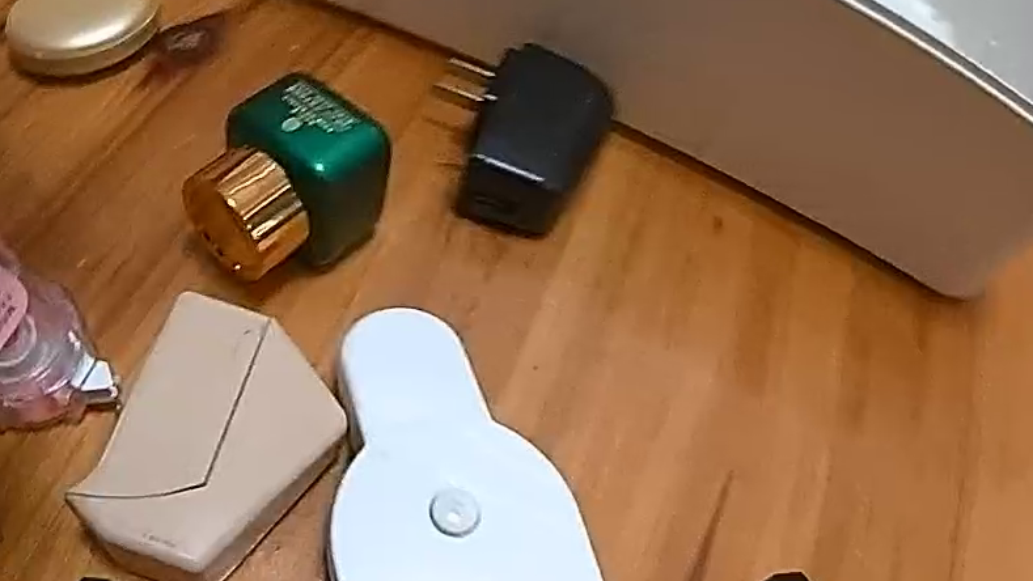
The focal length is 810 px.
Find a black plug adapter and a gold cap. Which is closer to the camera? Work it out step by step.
Black plug adapter: pixel (545, 118), depth: about 21.4 cm
Gold cap: pixel (246, 212), depth: about 17.5 cm
Compare the depths: 17.5 < 21.4
Answer: gold cap
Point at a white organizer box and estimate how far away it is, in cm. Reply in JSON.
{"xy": [835, 17], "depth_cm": 18.0}
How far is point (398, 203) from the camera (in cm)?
22.0
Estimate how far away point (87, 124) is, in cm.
21.7
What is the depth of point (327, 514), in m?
0.161
